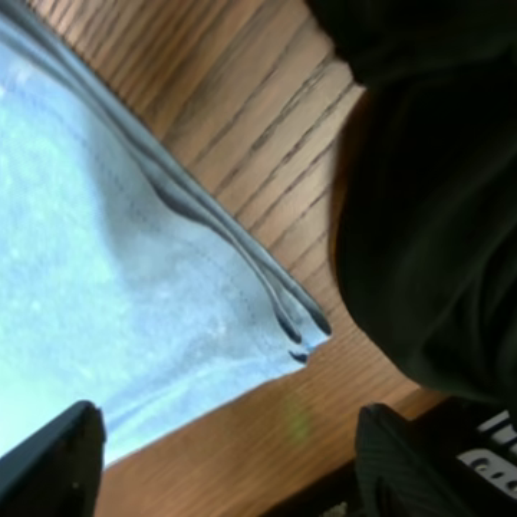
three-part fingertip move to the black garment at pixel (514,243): Right by 9.4 cm, up by 1.2 cm, forward by 6.9 cm.
